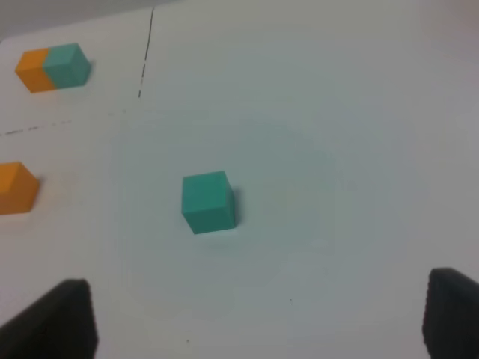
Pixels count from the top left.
(1) Setting something down next to the teal cube @ column 208, row 203 but not between the teal cube @ column 208, row 203 and the orange cube @ column 15, row 188, which side of the teal cube @ column 208, row 203 should it go, right or left?
Solution: Right.
(2) Splitting the picture with one vertical line so the orange cube @ column 15, row 188 and the teal cube @ column 208, row 203 land on different sides, which side gets the teal cube @ column 208, row 203: left or right?
Solution: Right.
